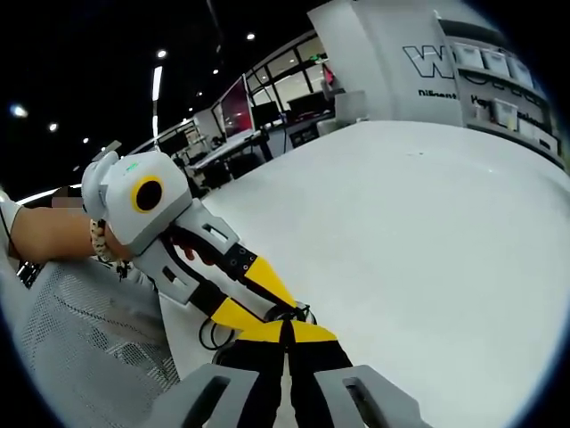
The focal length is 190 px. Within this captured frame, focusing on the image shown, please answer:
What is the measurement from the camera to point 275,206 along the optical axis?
1.117 ft

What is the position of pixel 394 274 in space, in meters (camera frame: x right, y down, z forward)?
(0.101, 0.044, 0.154)

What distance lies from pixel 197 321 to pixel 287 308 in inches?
4.61

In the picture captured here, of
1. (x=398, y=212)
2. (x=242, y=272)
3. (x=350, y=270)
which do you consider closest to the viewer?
(x=242, y=272)

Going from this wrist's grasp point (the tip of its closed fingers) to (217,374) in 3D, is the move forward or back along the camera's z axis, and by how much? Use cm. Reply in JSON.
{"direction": "back", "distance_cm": 7.6}

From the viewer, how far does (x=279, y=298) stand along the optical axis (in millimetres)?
137

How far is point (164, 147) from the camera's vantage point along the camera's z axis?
8.411 feet

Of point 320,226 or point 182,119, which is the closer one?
point 320,226

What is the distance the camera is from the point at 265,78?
3.19 meters

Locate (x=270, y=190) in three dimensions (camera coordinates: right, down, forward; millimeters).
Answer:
(-38, -82, 412)

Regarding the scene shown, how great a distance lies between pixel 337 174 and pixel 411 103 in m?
2.12

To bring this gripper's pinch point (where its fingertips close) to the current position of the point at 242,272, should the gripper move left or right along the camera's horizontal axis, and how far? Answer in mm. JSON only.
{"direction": "left", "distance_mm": 38}

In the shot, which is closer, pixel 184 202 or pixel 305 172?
pixel 184 202

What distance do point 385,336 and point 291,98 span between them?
13.525 feet

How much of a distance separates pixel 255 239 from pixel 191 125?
5.56 m

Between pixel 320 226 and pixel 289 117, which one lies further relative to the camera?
pixel 289 117

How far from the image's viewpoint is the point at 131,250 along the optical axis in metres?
0.11

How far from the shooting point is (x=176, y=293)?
11.6 centimetres

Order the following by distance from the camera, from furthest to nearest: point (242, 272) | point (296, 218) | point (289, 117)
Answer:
1. point (289, 117)
2. point (296, 218)
3. point (242, 272)

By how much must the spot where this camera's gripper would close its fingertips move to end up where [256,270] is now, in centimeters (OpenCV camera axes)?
(-2.7, -2.9, 1.5)

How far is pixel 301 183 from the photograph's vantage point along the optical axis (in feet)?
1.28

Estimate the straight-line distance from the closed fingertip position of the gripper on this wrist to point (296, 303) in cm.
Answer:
1.7

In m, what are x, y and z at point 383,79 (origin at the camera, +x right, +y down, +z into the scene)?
(1.127, -1.729, 1.489)

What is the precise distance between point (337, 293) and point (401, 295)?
0.194 ft

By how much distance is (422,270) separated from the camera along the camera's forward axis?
14.3cm

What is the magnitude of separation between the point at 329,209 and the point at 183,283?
22.1cm

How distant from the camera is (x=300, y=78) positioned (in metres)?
2.80
